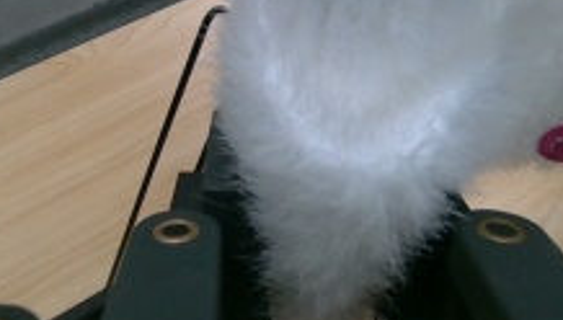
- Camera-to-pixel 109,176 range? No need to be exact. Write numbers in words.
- Fifteen inches.
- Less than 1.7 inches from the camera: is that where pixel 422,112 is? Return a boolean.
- False
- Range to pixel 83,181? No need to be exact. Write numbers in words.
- Fifteen inches.
